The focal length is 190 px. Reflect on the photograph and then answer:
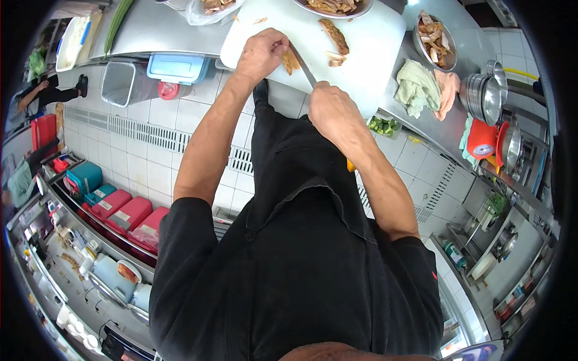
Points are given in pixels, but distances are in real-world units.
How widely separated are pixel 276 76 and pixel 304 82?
0.220 ft

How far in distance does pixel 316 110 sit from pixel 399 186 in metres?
0.186

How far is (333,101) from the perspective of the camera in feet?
0.854

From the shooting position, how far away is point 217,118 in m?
0.288

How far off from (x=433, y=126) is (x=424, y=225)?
2029mm

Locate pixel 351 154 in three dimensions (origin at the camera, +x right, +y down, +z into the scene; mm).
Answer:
(100, -36, 261)

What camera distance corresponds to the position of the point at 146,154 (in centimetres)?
135.9

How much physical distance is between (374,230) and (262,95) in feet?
3.545

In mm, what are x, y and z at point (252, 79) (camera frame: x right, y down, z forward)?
(-56, -180, 295)

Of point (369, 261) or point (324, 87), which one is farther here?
point (324, 87)

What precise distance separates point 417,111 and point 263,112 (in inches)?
28.92

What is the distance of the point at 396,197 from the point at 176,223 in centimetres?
34.5

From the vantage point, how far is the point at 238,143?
1.332 m

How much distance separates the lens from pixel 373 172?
258 mm

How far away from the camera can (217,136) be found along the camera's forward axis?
293 mm

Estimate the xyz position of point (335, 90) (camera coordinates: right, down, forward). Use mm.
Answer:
(84, -144, 267)

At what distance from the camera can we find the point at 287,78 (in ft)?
1.202

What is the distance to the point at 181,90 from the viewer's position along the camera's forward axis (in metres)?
0.982

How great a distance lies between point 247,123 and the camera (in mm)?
1262
